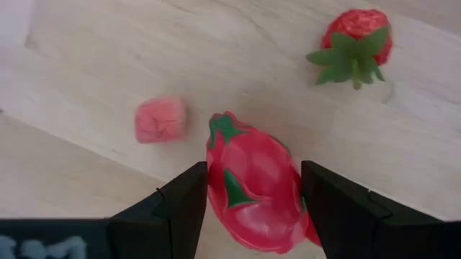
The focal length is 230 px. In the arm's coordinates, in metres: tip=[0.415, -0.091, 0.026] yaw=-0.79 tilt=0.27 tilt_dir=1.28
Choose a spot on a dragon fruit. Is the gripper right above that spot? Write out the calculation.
Dragon fruit: at (215, 179)
Going straight down, the gripper lands at: (254, 170)
Error right in the image ~ -0.016 m
Error up in the image ~ -0.002 m
Image right, in the arm's axes = (cos(yaw), sin(yaw)) = (cos(-0.79), sin(-0.79)) = (0.704, -0.710)
Image up, in the arm's axes = (-sin(yaw), cos(yaw)) = (0.710, 0.704)
Move = error right * image right + error up * image up = -0.016 * (0.704, -0.710) + (-0.002) * (0.710, 0.704) = (-0.013, 0.010) m
Target = tip + move = (0.415, -0.091) + (-0.013, 0.010) = (0.402, -0.081) m
Length of the move = sqrt((-0.013)**2 + 0.010**2) = 0.016 m
Lined up (within 0.02 m)? 0.016 < 0.02, so yes
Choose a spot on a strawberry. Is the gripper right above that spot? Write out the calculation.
Strawberry: at (354, 39)
Going straight down, the gripper lands at: (254, 170)
Error right in the image ~ 0.043 m
Error up in the image ~ 0.059 m
Image right, in the arm's axes = (cos(yaw), sin(yaw)) = (cos(-0.79), sin(-0.79)) = (0.704, -0.710)
Image up, in the arm's axes = (-sin(yaw), cos(yaw)) = (0.710, 0.704)
Move = error right * image right + error up * image up = 0.043 * (0.704, -0.710) + 0.059 * (0.710, 0.704) = (0.072, 0.011) m
Target = tip + move = (0.415, -0.091) + (0.072, 0.011) = (0.487, -0.080) m
Length of the move = sqrt(0.072**2 + 0.011**2) = 0.073 m
Lined up (within 0.02 m)? 0.073 >= 0.02, so no
